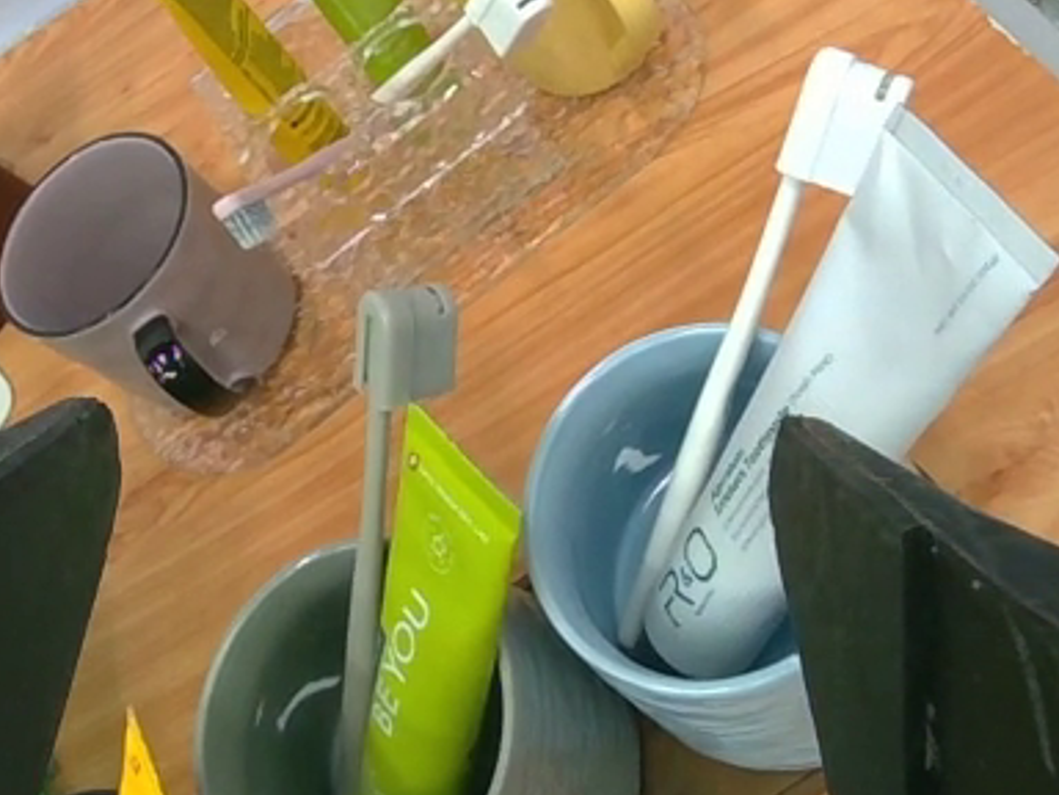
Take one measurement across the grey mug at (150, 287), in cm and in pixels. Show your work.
Actual span ~ 11.8 cm
Edge pixels: (35, 185), (256, 381)
Span in the image = sqrt((256 - 35)**2 + (381 - 185)**2) = 295 px
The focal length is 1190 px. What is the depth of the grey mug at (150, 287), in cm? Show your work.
Depth = focal length * actual span / span in the image = 1190 * 11.8 / 295 = 47.6 cm
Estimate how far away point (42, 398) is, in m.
0.547
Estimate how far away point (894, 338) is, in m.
0.236
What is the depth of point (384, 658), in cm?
29.0
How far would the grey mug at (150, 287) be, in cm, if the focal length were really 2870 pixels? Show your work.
Depth = focal length * actual span / span in the image = 2870 * 11.8 / 295 = 114.8 cm
